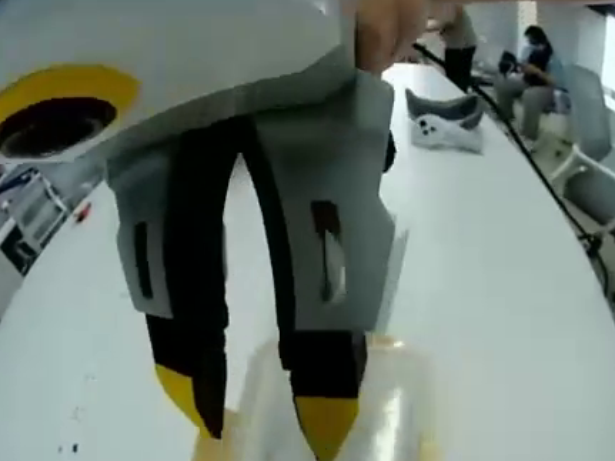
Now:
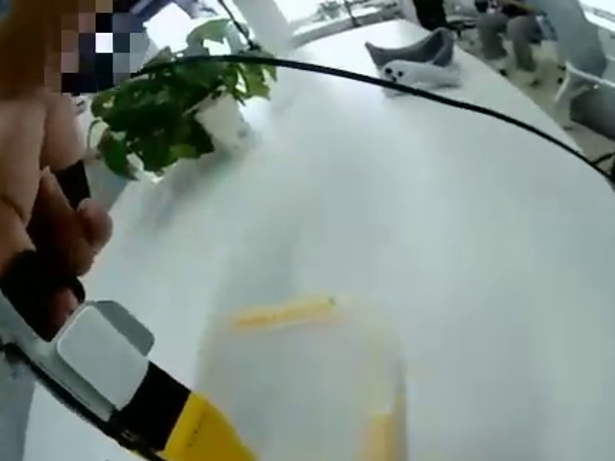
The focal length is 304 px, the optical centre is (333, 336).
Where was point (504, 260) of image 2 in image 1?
[503, 318]
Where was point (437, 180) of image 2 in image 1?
[453, 236]
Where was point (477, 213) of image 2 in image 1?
[485, 273]
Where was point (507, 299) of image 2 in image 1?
[502, 350]
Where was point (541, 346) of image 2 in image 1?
[526, 391]
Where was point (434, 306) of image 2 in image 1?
[443, 346]
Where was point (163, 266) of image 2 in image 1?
hidden
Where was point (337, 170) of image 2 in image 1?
hidden
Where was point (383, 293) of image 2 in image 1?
[400, 327]
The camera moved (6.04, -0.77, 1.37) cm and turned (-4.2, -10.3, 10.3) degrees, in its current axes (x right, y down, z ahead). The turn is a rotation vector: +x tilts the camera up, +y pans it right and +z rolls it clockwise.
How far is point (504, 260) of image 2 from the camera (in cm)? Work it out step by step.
Match in image 1: (503, 318)
Lens distortion: too large to triangulate
Estimated depth ~ 19.9 cm
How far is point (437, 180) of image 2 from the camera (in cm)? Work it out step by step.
Match in image 1: (453, 236)
Lens distortion: too large to triangulate
Estimated depth ~ 25.8 cm
